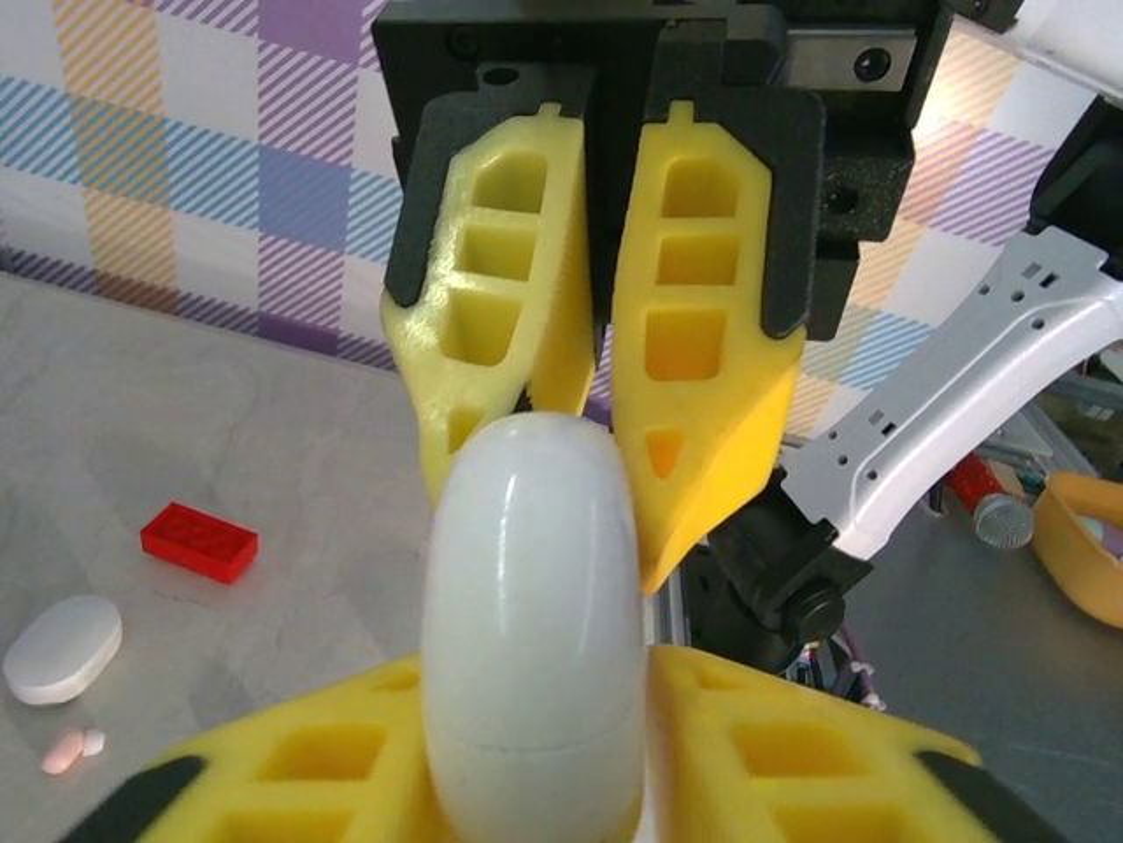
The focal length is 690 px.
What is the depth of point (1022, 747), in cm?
49.4
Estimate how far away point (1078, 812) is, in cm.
46.3
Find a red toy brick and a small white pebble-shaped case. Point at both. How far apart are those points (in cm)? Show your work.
Red toy brick: pixel (185, 536), depth ~ 44.1 cm
Small white pebble-shaped case: pixel (67, 645), depth ~ 36.4 cm
Difference in the image plane ~ 5.1 cm
Depth difference = 44.1 - 36.4 = 7.7 cm
Distance = sqrt(difference in the image plane**2 + depth difference**2) = sqrt(5.1**2 + 7.7**2) = 9.2 cm
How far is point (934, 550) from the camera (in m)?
0.66
